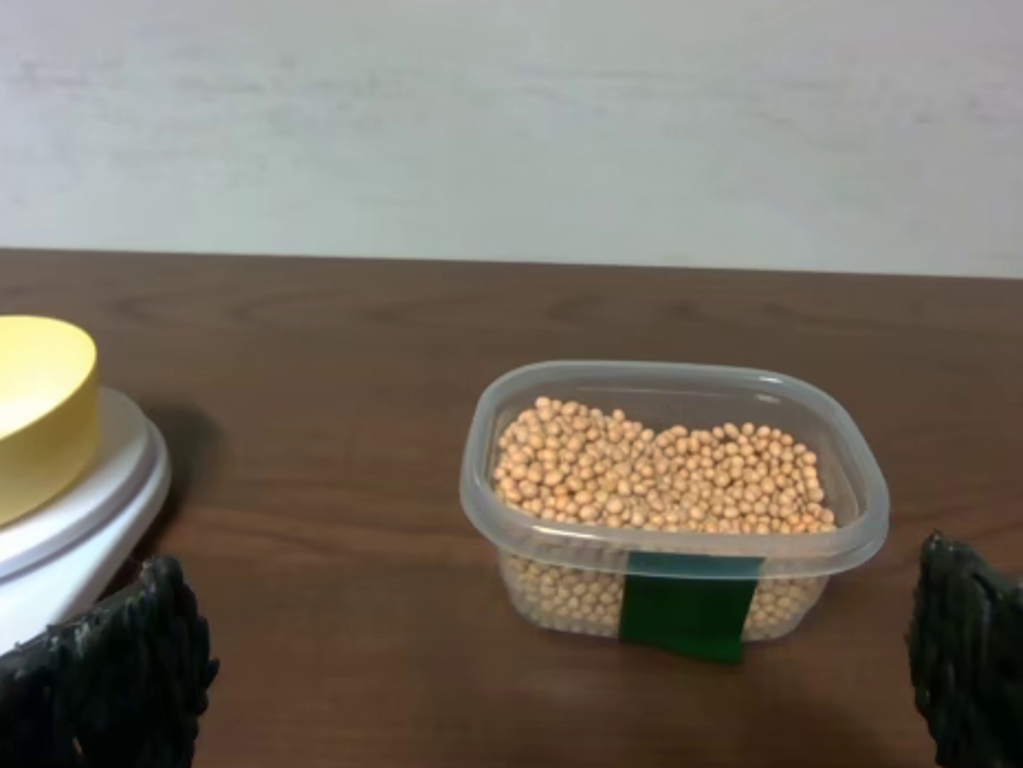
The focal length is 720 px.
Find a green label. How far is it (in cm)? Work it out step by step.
Position in the image: (683, 612)
Edge pixels: (626, 591), (747, 612)
Span in the image = sqrt((747 - 626)**2 + (612 - 591)**2) = 123 px
Physical span ~ 4.7 cm
Depth = focal length * physical span / span in the image = 720 * 4.7 / 123 = 27.5 cm
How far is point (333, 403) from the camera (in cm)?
43.9
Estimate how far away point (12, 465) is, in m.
0.270
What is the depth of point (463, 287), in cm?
58.2
